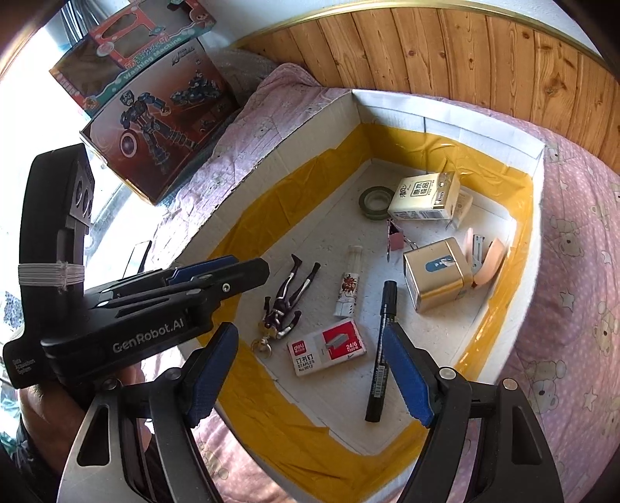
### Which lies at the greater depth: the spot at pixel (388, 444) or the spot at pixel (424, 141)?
The spot at pixel (424, 141)

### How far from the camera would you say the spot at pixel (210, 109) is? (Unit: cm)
Roughly 58.7 centimeters

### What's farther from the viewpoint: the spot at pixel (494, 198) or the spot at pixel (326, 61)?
The spot at pixel (326, 61)

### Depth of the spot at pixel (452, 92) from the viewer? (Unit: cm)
Roughly 33.1 centimeters

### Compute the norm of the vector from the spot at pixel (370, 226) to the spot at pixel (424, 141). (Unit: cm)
Roughly 12.1 centimeters

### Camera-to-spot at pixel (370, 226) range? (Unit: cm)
Roughly 27.3 centimeters

